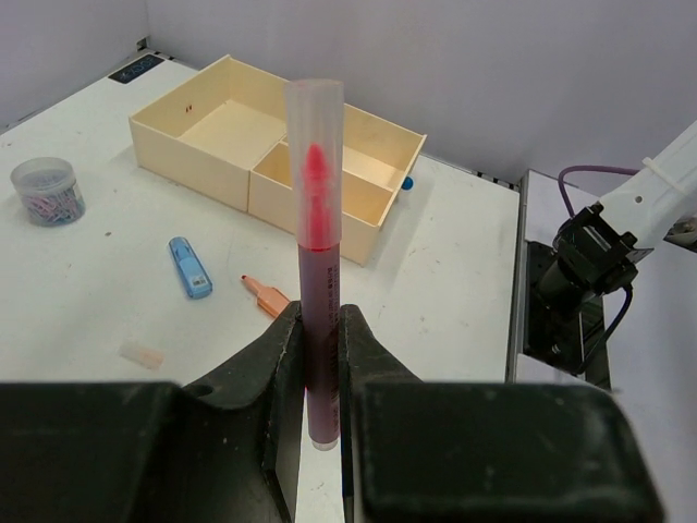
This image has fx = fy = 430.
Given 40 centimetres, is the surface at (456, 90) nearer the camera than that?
nope
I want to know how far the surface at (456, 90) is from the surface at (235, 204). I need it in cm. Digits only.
41.4
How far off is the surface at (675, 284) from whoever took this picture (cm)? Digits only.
64.8
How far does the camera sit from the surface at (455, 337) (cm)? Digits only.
50.0
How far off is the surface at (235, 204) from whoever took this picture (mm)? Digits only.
542
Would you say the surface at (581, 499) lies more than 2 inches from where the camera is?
nope
